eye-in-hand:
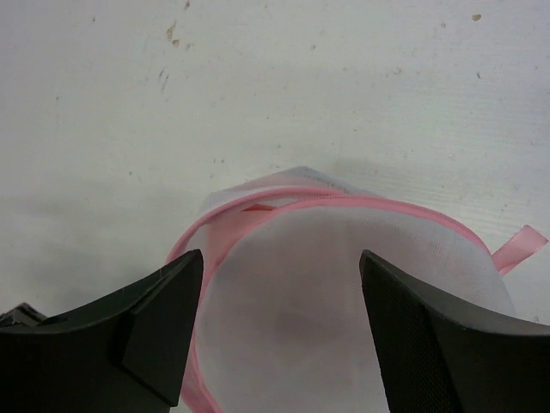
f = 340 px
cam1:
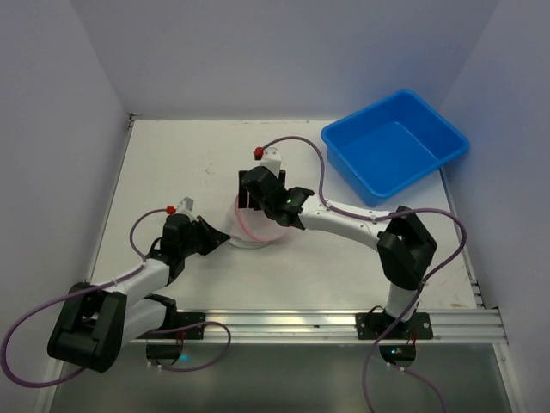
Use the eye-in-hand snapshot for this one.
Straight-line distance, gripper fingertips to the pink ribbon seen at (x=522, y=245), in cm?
20.0 cm
